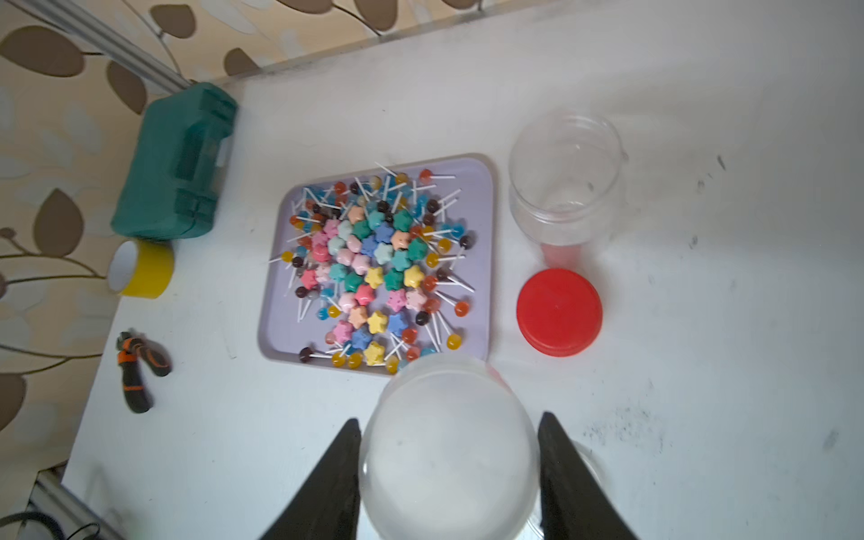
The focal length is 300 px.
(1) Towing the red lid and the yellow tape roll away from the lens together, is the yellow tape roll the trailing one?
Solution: no
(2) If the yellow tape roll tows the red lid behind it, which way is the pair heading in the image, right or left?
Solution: left
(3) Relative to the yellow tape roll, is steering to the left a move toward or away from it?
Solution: toward
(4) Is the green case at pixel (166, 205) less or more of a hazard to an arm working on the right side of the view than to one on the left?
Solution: less
